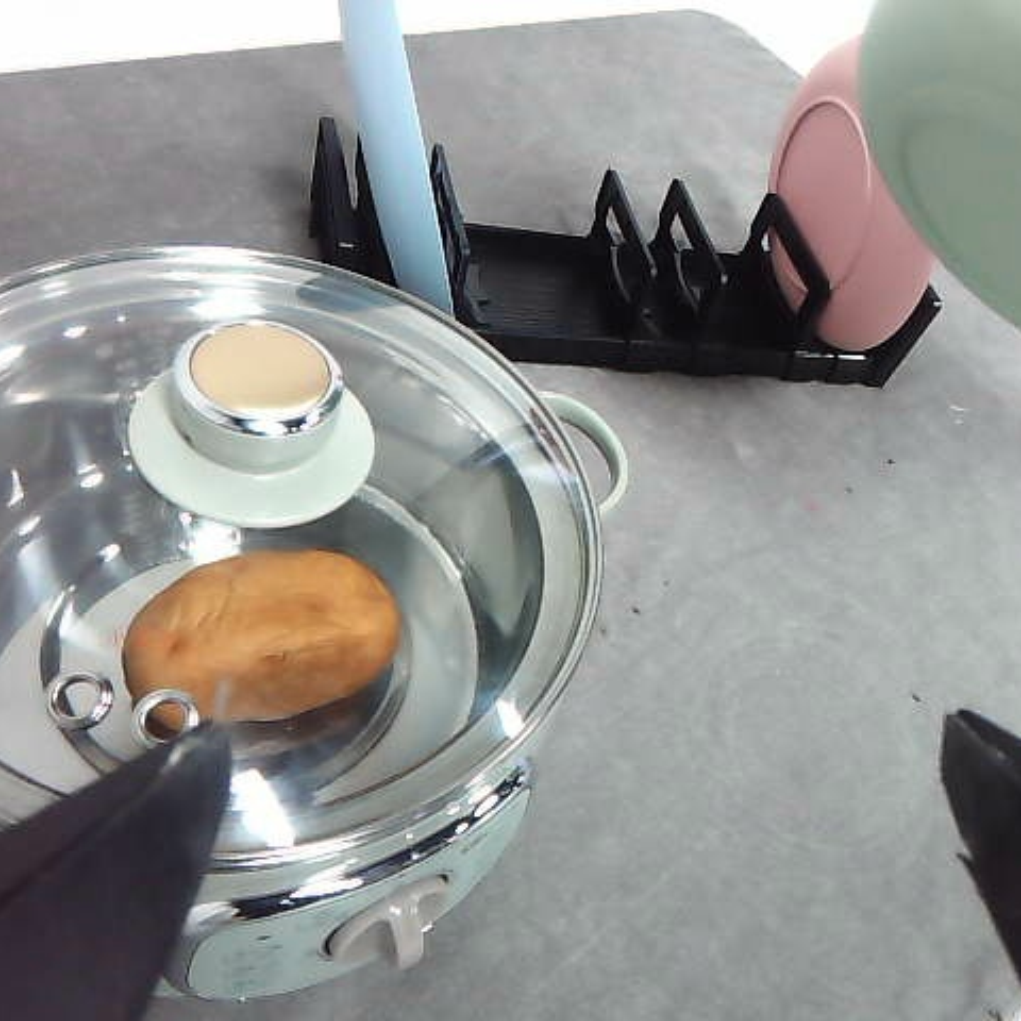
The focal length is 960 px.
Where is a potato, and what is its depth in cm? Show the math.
Pixel: (266, 637)
Endpoints: (261, 551), (261, 720)
Size in pixels = 720 - 551 = 169 px
Real size ≈ 6.1 cm
Distance = focal length × real size / size in pixels = 960 × 6.1 / 169 = 34.7 cm
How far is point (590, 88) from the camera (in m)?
0.884
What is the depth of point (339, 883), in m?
0.269
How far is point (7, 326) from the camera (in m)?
0.339
